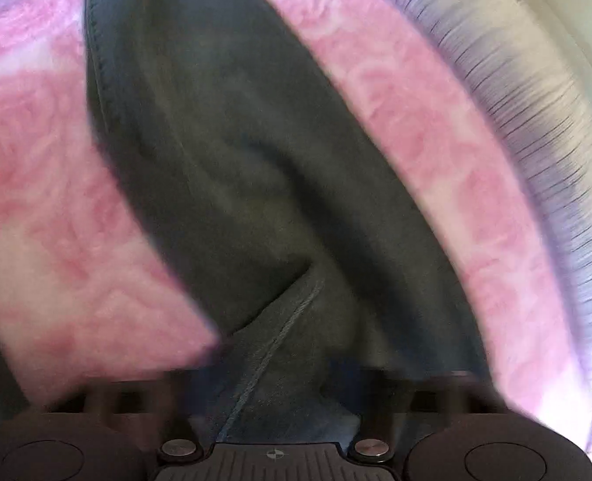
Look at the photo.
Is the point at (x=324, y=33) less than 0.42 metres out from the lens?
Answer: Yes
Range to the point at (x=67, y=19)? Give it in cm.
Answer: Around 14 centimetres
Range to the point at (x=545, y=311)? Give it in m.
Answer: Around 0.23 metres
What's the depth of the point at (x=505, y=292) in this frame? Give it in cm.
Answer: Around 22 centimetres
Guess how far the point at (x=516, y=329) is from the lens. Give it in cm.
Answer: Around 21 centimetres
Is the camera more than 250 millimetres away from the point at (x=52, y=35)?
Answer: No
